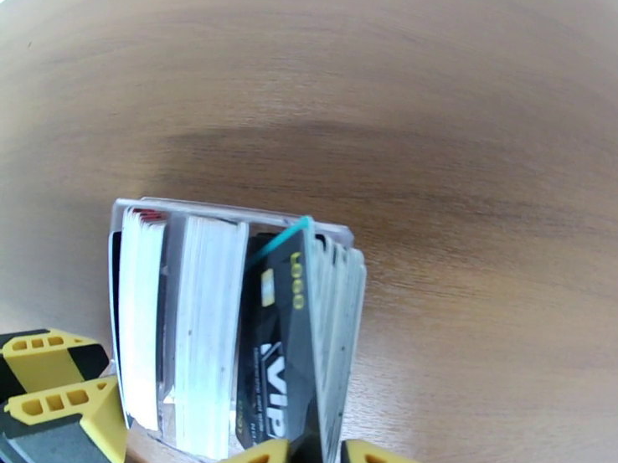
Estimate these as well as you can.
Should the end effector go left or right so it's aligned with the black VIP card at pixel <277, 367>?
left

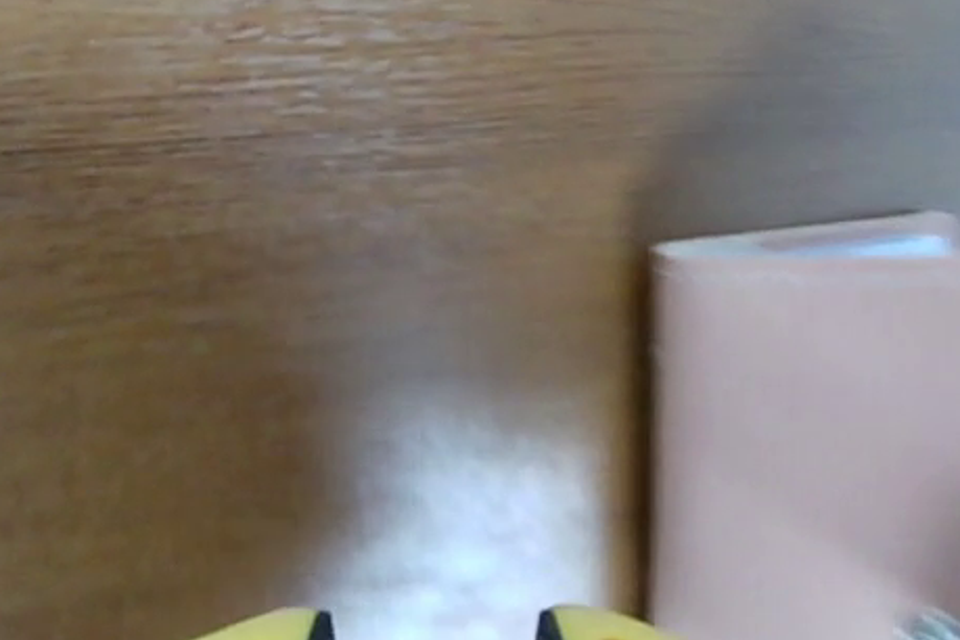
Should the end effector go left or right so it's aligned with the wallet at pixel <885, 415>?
right

